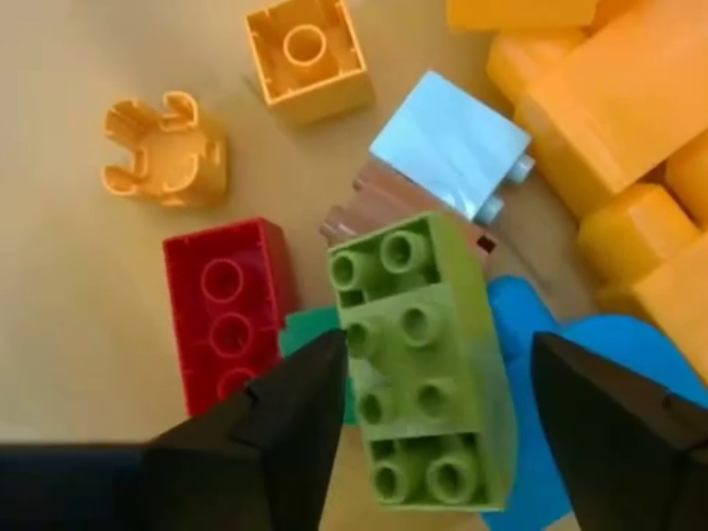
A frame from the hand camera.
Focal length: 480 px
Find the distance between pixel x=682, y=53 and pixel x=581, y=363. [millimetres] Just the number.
92
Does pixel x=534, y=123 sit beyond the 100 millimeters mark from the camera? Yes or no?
Yes.
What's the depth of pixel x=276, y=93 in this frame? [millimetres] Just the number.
150
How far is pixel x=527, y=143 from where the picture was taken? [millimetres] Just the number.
138
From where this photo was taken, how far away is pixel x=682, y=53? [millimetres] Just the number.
117
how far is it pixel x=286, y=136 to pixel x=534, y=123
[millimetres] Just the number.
84
